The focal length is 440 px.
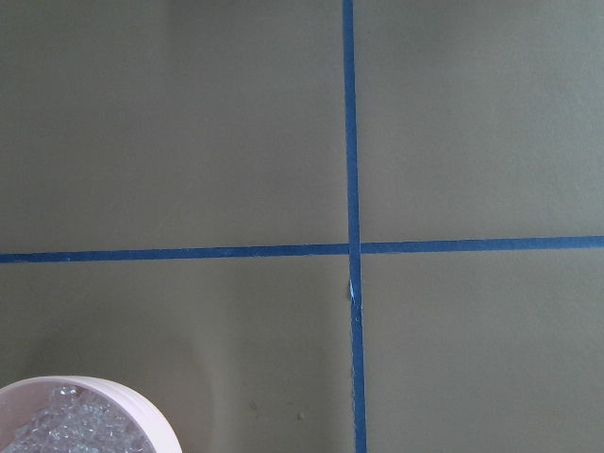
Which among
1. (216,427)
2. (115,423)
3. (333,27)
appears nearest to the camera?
(115,423)

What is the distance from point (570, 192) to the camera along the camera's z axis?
0.385m

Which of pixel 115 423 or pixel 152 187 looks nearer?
pixel 115 423

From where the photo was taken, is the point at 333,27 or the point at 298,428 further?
the point at 333,27

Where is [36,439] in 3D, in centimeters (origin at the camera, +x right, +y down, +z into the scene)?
(-23.6, 18.9, 38.3)

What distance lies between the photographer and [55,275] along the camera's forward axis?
1.463 ft

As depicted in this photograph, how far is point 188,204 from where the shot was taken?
1.423 ft

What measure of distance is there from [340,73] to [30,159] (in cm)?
33.9

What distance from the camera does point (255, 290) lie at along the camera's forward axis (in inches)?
16.31

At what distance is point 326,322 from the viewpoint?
40.1 cm

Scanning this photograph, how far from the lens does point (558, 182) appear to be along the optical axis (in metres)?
0.387

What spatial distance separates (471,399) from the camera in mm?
376

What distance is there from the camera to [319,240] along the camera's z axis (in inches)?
16.17

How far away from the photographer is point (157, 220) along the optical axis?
1.433ft

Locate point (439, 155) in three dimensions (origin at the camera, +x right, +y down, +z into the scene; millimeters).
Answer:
(126, -65, 404)

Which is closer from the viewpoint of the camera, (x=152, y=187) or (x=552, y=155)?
(x=552, y=155)

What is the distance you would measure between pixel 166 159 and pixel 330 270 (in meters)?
0.200

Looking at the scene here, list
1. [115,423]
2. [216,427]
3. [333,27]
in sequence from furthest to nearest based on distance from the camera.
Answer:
[333,27], [216,427], [115,423]

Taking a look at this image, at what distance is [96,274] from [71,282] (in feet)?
0.095

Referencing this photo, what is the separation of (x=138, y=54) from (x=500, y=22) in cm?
36.4

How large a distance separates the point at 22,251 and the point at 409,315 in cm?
39.7

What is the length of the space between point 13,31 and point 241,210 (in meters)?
0.340

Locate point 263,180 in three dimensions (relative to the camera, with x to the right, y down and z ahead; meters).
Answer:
(-0.038, -0.043, 0.425)
